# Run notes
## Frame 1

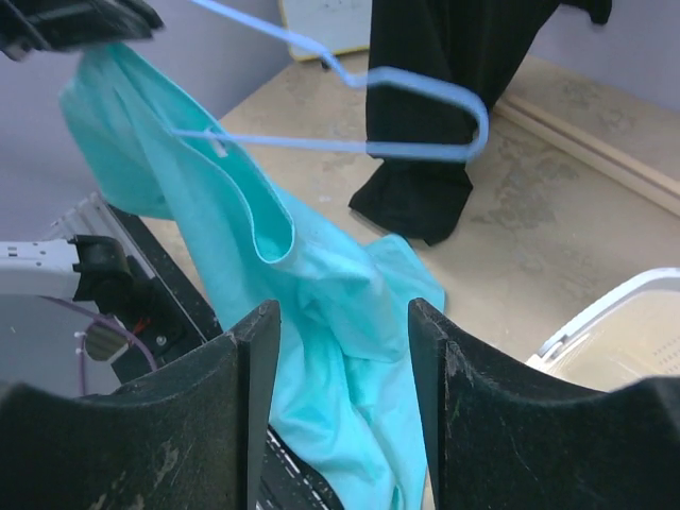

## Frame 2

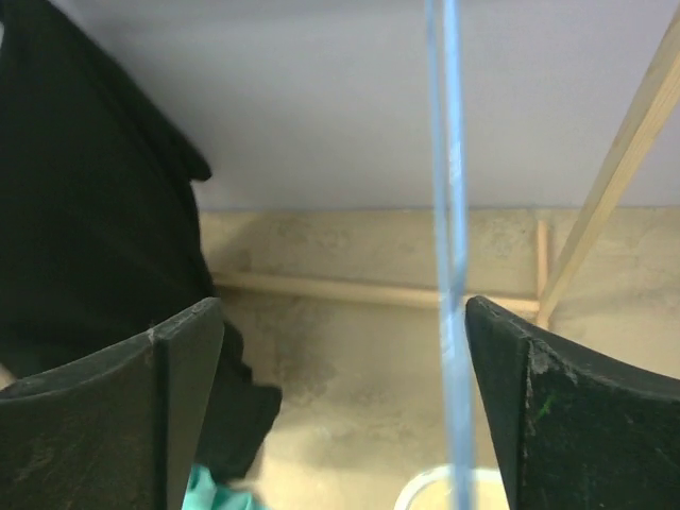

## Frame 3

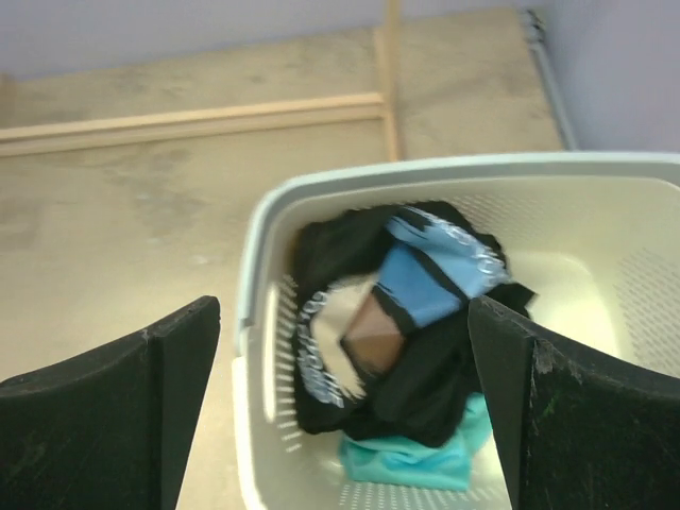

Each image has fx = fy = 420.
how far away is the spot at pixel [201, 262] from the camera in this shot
About 52.9 centimetres.
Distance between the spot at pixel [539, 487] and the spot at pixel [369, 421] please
About 27.5 centimetres.
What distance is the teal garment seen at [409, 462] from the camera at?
About 36.7 centimetres.
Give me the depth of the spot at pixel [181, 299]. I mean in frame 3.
About 51.5 centimetres.
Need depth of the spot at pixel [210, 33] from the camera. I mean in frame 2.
About 44.4 centimetres.
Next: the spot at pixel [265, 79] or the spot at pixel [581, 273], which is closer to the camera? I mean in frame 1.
The spot at pixel [581, 273].
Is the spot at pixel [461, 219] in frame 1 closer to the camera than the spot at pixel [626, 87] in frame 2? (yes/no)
No.
